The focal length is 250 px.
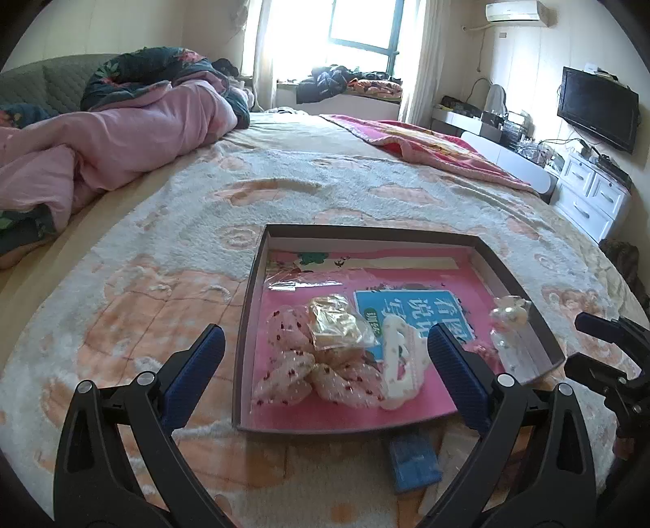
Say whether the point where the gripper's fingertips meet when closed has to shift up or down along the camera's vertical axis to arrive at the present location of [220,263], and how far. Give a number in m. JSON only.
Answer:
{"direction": "up", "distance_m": 0.030}

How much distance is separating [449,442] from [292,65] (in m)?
3.293

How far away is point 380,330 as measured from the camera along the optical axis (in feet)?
0.728

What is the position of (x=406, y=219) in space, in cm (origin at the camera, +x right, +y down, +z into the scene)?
(14.2, -6.9, 41.4)

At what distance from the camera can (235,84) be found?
65.05 inches

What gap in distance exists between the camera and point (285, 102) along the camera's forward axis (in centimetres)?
225.3

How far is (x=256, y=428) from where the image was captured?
12.0 centimetres

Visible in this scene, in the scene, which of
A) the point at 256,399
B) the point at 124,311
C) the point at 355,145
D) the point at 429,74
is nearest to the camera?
the point at 256,399

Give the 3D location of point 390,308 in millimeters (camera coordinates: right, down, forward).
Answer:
(67, 50, 243)

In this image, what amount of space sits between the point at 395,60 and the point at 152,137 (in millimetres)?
3419

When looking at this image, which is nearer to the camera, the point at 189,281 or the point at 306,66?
the point at 189,281

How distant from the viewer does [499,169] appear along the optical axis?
869 millimetres

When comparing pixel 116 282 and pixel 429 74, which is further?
pixel 429 74

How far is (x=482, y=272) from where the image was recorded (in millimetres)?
303

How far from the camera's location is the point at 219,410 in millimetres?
147

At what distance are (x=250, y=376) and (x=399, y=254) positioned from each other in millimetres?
236

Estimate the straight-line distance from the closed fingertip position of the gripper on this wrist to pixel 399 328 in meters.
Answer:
0.091

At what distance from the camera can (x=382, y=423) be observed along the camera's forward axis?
150mm

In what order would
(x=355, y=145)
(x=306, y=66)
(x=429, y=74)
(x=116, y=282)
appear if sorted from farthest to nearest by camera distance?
(x=306, y=66)
(x=429, y=74)
(x=355, y=145)
(x=116, y=282)

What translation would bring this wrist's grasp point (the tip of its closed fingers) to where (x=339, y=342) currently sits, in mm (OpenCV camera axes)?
(12, 26, 44)

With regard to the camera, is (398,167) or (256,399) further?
(398,167)

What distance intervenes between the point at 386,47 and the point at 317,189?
3398 millimetres

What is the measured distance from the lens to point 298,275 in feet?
0.902

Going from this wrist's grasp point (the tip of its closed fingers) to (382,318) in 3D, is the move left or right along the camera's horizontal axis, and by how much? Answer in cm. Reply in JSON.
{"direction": "right", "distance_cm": 5.7}

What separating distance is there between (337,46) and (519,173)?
2588 mm

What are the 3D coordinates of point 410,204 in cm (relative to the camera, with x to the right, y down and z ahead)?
(16.7, -10.5, 45.9)

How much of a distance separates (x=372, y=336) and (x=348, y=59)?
11.320 ft
